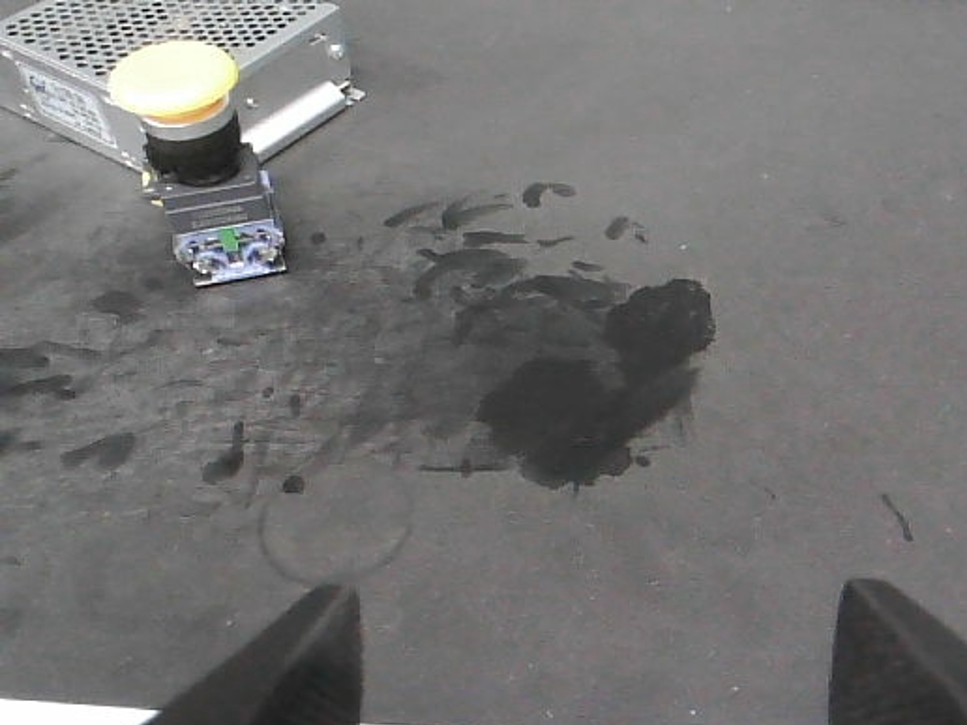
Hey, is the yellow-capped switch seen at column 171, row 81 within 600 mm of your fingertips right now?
yes

